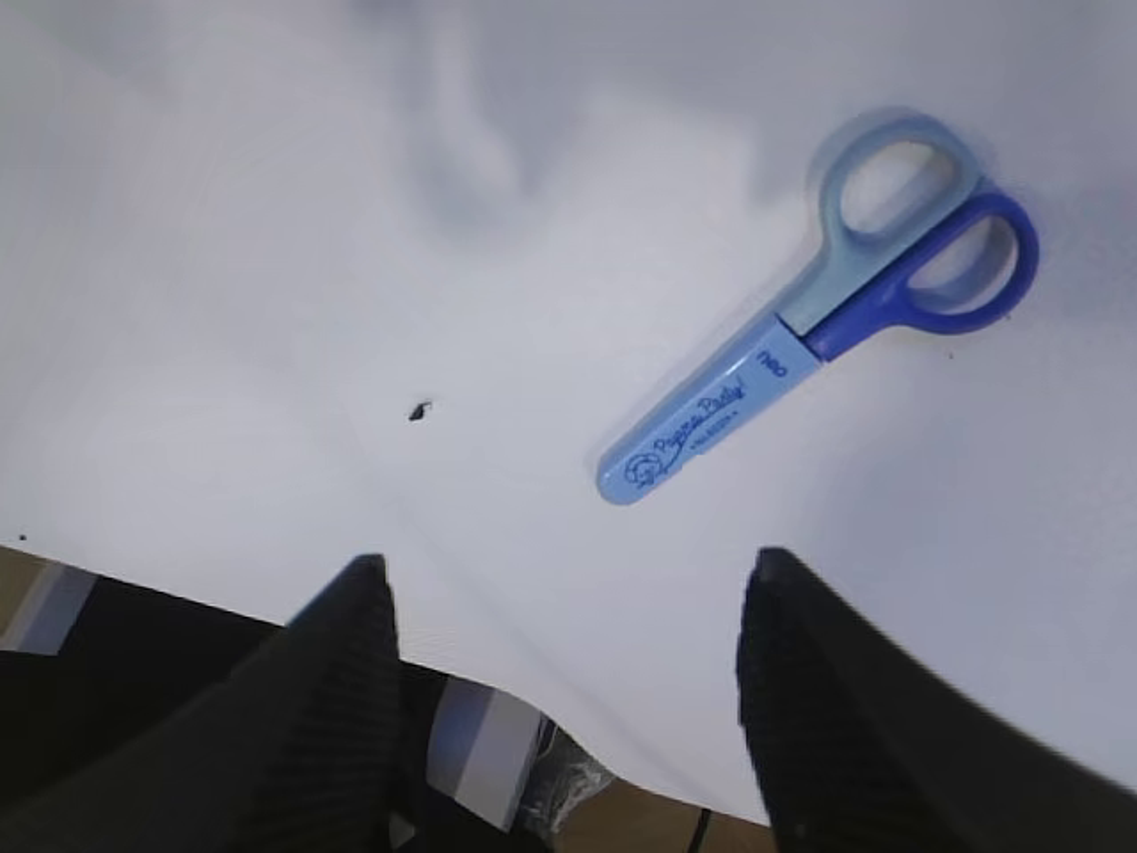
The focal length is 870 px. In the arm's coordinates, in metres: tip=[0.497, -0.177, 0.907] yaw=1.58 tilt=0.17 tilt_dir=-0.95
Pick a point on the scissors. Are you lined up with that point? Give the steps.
Scissors: at (855, 292)
Spot straight below the gripper: (618, 274)
Error right in the picture ≈ 0.056 m
Error up in the picture ≈ 0.001 m
Picture right, in the arm's axes = (cos(yaw), sin(yaw)) = (cos(1.58), sin(1.58)) = (-0.009, 1.000)
Picture up, in the arm's axes = (-sin(yaw), cos(yaw)) = (-1.000, -0.009)
Move = error right * picture right + error up * picture up = 0.056 * (-0.009, 1.000) + 0.001 * (-1.000, -0.009) = (-0.002, 0.056) m
Goal = tip + move = (0.497, -0.177) + (-0.002, 0.056) = (0.495, -0.121) m
Length of the move = sqrt((-0.002)^2 + 0.056^2) = 0.056 m
Lined up (within 0.02 m)? 0.056 >= 0.02, so no
